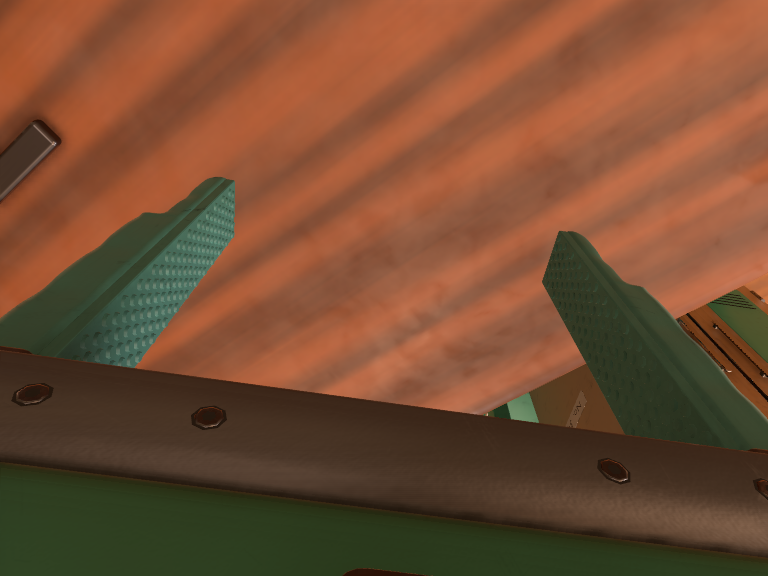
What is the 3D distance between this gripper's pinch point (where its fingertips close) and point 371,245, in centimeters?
13.3

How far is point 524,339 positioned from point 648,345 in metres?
0.243

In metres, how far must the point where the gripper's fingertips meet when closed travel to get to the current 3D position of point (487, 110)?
0.132

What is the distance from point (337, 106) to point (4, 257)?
257mm

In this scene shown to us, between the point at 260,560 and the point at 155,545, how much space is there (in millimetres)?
11

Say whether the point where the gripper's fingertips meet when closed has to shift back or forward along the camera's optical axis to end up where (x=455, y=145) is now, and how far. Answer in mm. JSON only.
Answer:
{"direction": "forward", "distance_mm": 99}

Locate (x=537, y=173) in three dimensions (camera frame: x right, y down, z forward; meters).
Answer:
(0.094, -0.070, 0.312)

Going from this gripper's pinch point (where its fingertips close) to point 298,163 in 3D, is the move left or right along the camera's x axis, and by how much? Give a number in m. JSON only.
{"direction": "left", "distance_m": 0.057}

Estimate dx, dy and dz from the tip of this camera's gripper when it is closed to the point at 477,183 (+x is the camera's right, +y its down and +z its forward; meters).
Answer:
(0.054, -0.042, 0.110)

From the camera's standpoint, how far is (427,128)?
0.302 m

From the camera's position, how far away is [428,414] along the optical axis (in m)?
0.079

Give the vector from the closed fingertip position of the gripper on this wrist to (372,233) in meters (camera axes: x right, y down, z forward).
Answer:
(-0.012, -0.013, 0.128)

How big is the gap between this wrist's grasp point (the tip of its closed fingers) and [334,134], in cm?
12.5

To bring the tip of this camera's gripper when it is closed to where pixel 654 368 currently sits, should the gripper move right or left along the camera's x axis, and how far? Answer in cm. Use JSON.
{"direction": "right", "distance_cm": 6.3}

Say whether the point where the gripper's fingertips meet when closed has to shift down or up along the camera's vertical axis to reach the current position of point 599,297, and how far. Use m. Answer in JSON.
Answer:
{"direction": "down", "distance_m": 0.025}

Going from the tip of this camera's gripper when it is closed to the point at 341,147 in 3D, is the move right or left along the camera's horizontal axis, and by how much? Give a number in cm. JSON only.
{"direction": "left", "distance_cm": 3.0}

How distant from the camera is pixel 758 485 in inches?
2.99

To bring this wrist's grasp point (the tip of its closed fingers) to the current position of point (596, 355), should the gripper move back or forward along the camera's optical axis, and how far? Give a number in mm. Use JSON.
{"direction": "back", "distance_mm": 49}

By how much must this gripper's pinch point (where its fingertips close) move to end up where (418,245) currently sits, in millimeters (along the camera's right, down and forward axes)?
(19, -6, 131)

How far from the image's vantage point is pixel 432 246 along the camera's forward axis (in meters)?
0.338
